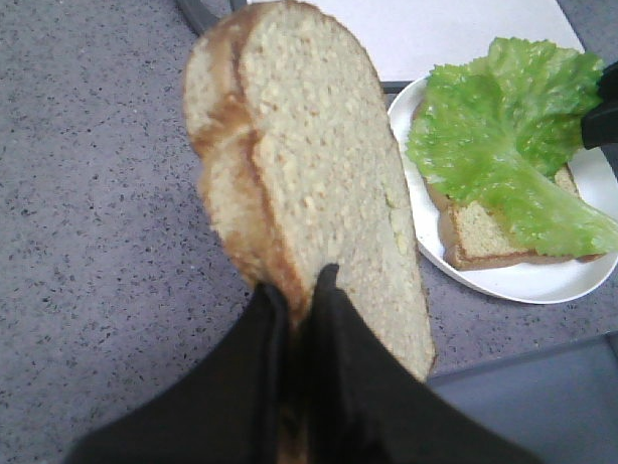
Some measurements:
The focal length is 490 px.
**Question:** Please tell me the depth of pixel column 42, row 363 as seen from the camera. Answer in a sentence.
**Answer:** I'd say 9.5 inches.

**Question:** Would you say the bread near column 304, row 180 is behind pixel column 546, row 256, depth-wise, from the camera's view? Answer yes or no.
**Answer:** No.

**Question:** Tell me the distance from the camera to pixel column 280, row 169. Answer in a sentence.
**Answer:** It's roughly 4.5 inches from the lens.

**Question:** What's the as-the-crow-flies distance from pixel column 48, row 210 to the bread near column 304, row 180? Tell me briefly.
**Answer:** roughly 8.1 inches

**Question:** How much more depth does pixel column 449, row 170 have than pixel column 211, row 106? Answer in a sentence.
**Answer:** I'd say 8.4 inches.

**Question:** Given pixel column 306, row 203 and pixel column 48, row 210, return the one farther from the camera. Answer in a sentence.
**Answer:** The farther one is pixel column 48, row 210.

**Question:** How far is pixel column 306, row 203 from pixel column 546, row 256? Answer in a sentence.
**Answer:** That's roughly 10.2 inches.

**Question:** Estimate how far pixel column 211, row 106 lies from pixel column 449, row 170 in the physical scene. Tell me briefly.
**Answer:** 9.5 inches or so.

